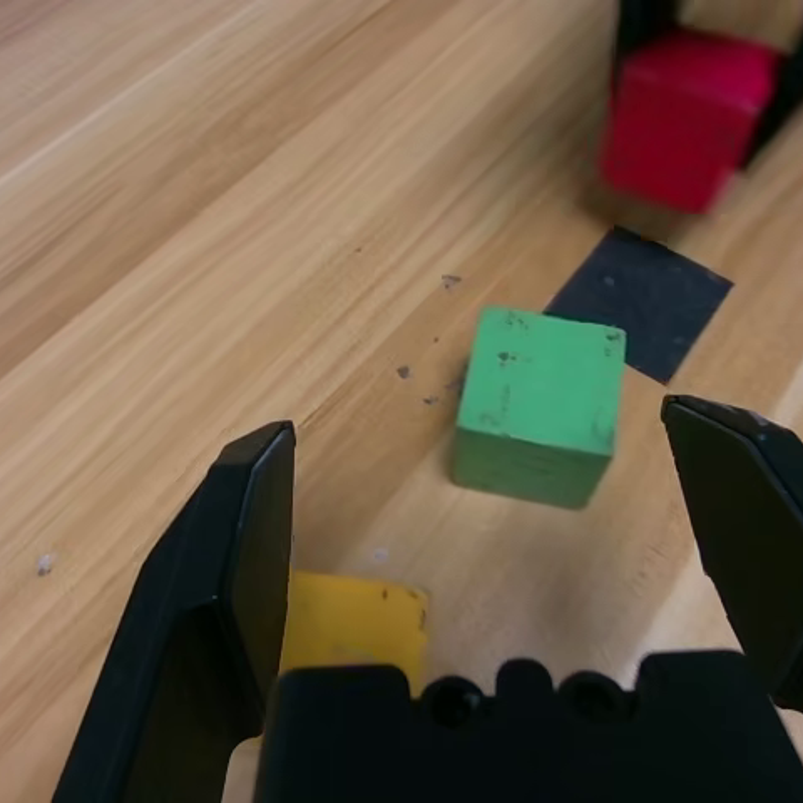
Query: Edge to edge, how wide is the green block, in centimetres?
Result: about 3.9 centimetres
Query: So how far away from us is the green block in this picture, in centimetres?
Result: about 16.8 centimetres
